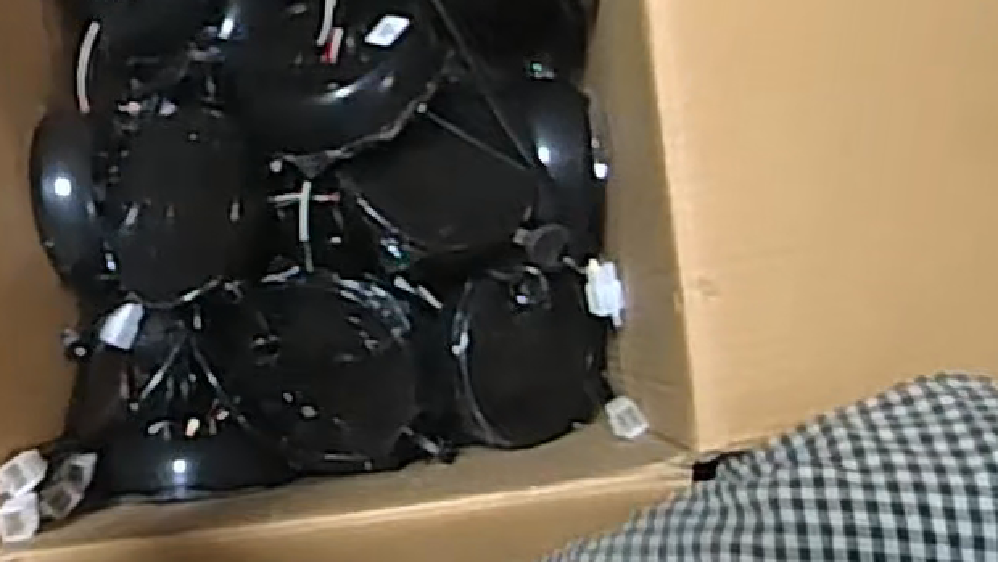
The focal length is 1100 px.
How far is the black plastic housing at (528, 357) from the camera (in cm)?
67.7
